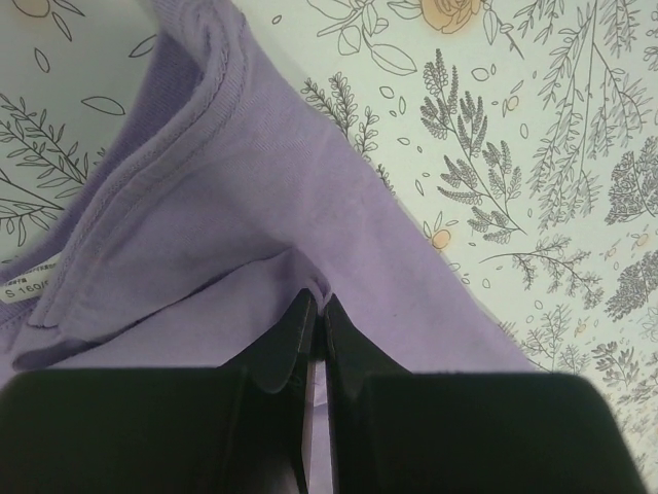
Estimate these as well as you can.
<question>If I'm looking through this camera, how far away is pixel [134, 126]?</question>
<answer>5.0 in</answer>
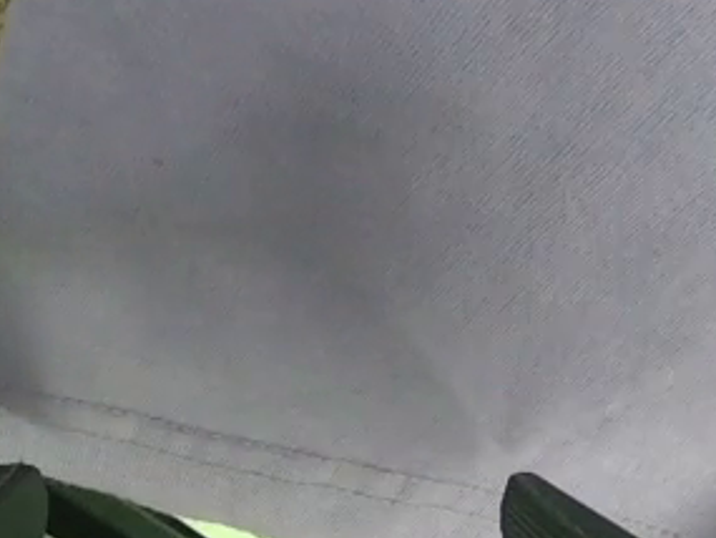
<question>If I'm looking through this camera, how far away is pixel [124, 315]?</question>
<answer>5.7 in</answer>
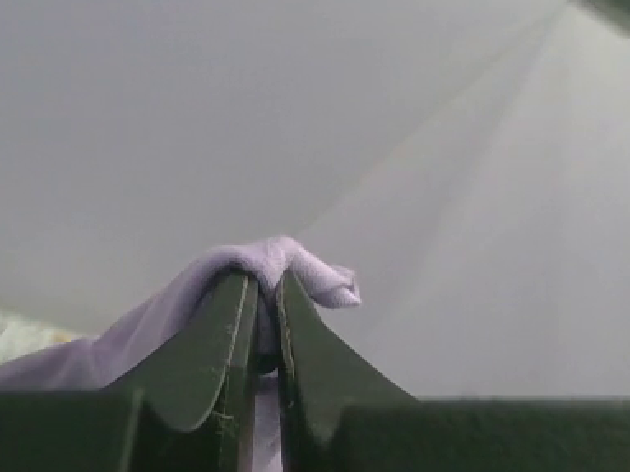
<question>If I'm looking through this camera, how far away is pixel [573, 27]?</question>
<answer>40.6 in</answer>
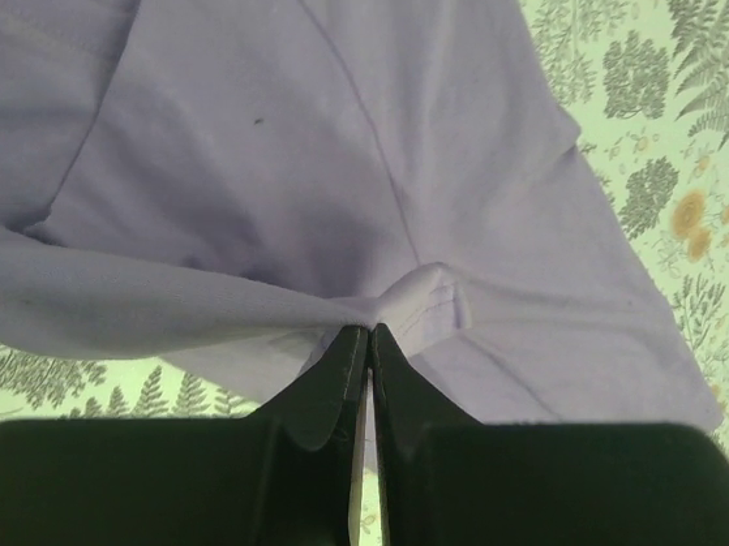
<question>If I'm looking through this camera, how far away is pixel [235, 35]?</question>
<answer>8.4 in</answer>
